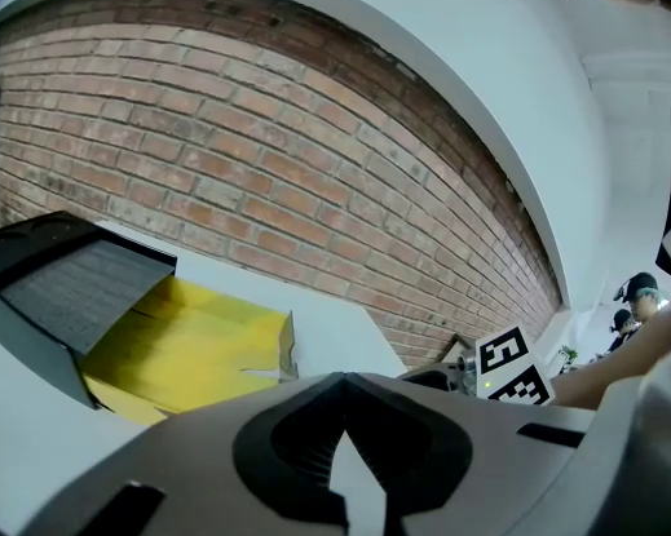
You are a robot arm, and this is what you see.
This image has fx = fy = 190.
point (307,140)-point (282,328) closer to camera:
point (282,328)
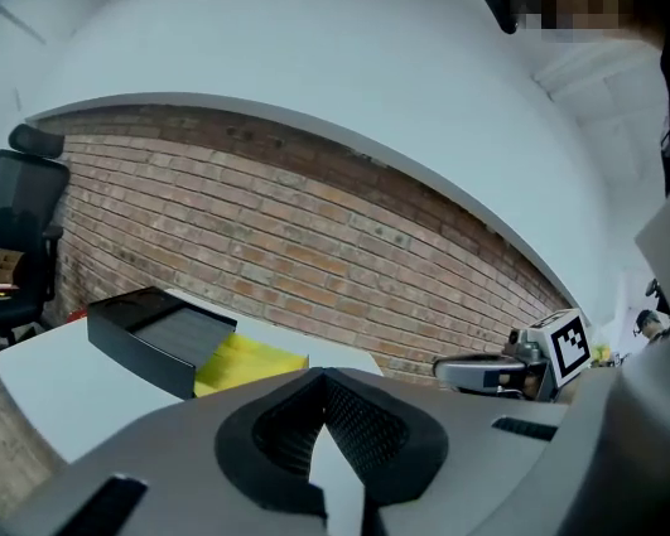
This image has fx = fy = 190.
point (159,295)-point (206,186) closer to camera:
point (159,295)
